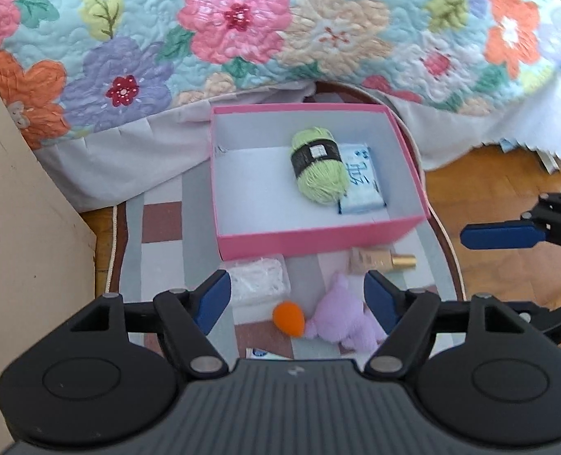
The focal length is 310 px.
Q1. Can you tell how far the surface at (499, 145) is from the camera?
A1. 0.666 meters

Q2. How far is the surface at (471, 57) away from the surface at (147, 426)?
A2. 0.495 meters

Q3. Which of the surface at (471, 57) or the surface at (388, 205) is the shorter distance from the camera?
A3. The surface at (471, 57)

Q4. The surface at (206, 323) — depth?
A4. 0.112 meters

Q5. Which object, the surface at (147, 426) or the surface at (229, 58), has more distance to the camera?
A5. The surface at (229, 58)

Q6. What depth would a depth sensor at the camera report for the surface at (233, 25)?
A6. 0.357 meters

